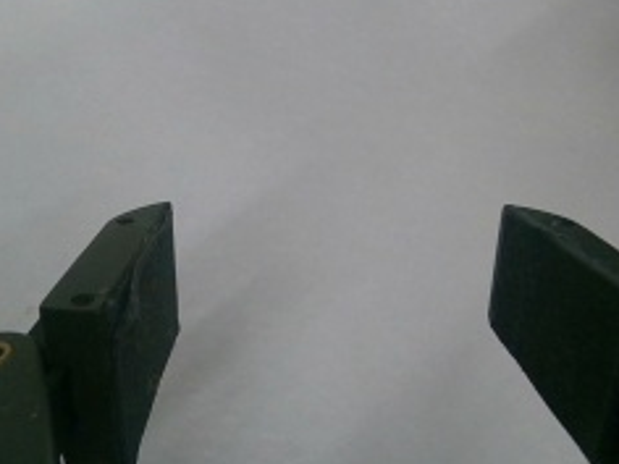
Operator: How far is the spot at x=599, y=326 from me, looking through this camera? Round it.
Robot: Around 8 centimeters.
Operator: Can you tell how far the spot at x=554, y=245 is from the camera? Round it.
Robot: Maybe 9 centimeters.
Operator: Between the spot at x=586, y=116 and the spot at x=554, y=245, what's the distance? Round it.
Robot: Approximately 16 centimeters.
Operator: How far from the camera would you say the spot at x=323, y=197 is? Round it.
Robot: The spot at x=323, y=197 sits about 17 centimeters away.
Operator: How much farther from the viewer is the spot at x=358, y=79 than the spot at x=352, y=232? Round it.
Robot: My estimate is 3 centimeters.
